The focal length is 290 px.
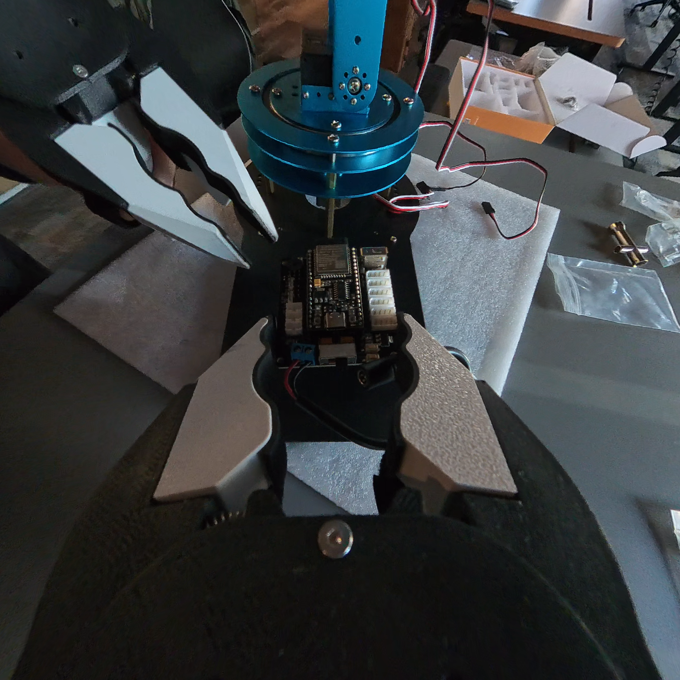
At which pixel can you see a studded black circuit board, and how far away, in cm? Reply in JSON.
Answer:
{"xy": [336, 301], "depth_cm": 13.7}

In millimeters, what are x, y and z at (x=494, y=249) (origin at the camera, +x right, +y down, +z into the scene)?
(130, -76, 240)

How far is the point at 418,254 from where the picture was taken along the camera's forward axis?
231 millimetres

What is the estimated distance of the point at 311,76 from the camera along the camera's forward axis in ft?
0.524

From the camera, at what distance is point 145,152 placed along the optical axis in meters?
0.179

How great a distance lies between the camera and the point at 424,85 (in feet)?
3.526

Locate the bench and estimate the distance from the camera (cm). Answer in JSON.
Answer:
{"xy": [588, 386], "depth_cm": 19.2}

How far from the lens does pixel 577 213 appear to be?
0.272 m

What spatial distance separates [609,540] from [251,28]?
4315mm

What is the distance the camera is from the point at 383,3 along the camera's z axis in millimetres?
133

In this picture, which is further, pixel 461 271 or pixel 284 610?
pixel 461 271

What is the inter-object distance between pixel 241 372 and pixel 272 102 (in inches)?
7.05

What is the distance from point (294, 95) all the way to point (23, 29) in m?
0.128

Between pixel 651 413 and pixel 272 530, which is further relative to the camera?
pixel 651 413

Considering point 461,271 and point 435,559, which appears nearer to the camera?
point 435,559

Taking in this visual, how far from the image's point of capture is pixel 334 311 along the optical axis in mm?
134

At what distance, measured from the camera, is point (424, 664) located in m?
0.038

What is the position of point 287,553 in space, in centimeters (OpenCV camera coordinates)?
(-0.9, 3.6, 4.8)

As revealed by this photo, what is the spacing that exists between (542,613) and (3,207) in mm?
2595
